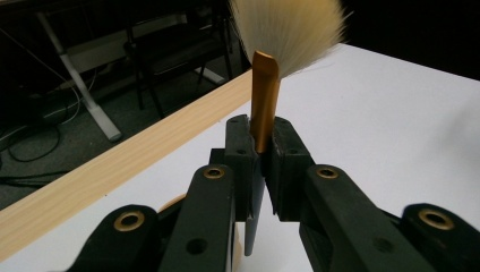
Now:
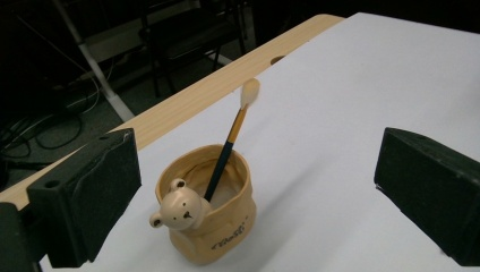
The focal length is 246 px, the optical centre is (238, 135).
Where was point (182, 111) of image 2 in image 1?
[168, 139]
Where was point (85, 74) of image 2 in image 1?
[65, 83]
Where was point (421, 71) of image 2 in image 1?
[395, 106]
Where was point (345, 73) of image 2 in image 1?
[327, 105]
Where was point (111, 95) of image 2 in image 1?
[93, 106]
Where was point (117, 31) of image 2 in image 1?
[101, 42]
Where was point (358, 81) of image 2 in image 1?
[338, 113]
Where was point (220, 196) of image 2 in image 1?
hidden
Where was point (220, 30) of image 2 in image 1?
[206, 46]
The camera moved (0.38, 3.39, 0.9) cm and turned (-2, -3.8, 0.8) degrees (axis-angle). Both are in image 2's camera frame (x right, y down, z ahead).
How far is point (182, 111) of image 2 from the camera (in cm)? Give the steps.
In image 1: (168, 139)
Lens distortion: small
Corrected for the turn = (168, 139) rotated by (2, 3.8, -0.8) degrees = (185, 131)
Parallax in y = 131 - 111 = 20 px
Pixels from centre = 131 - 135 = -4 px
Depth = (focal length × move down - pixels from centre × move ahead) / parallax = (246 × 3.39 - (-4) × 0.9) / 20 = (833.94 - (-3.6)) / 20 = 837.54 / 20 = 41.9 cm
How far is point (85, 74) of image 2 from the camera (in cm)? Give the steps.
In image 1: (65, 83)
Lens distortion: small
Corrected for the turn = (65, 83) rotated by (2, 3.8, -0.8) degrees = (86, 79)
Parallax in y = 79 - 74 = 5 px, too small to triangulate
Depth by eye ≈ 159.0 cm
